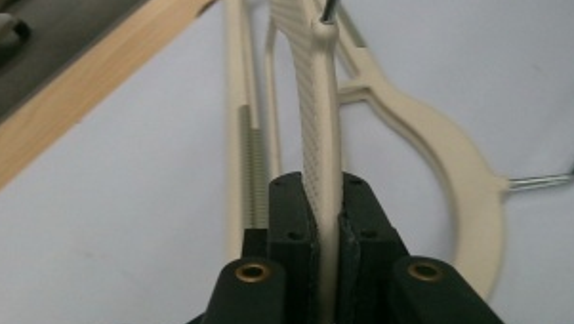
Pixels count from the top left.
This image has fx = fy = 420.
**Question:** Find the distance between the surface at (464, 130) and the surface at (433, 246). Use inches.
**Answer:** Roughly 2.6 inches.

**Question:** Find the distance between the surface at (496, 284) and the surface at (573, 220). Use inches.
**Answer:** Roughly 1.7 inches.

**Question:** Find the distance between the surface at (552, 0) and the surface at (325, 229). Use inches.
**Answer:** Roughly 9.2 inches.

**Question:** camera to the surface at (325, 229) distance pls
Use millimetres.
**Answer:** Roughly 89 millimetres.

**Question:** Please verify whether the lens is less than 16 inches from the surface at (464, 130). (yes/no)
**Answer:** Yes.

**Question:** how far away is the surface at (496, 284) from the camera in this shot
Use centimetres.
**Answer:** Roughly 17.1 centimetres.

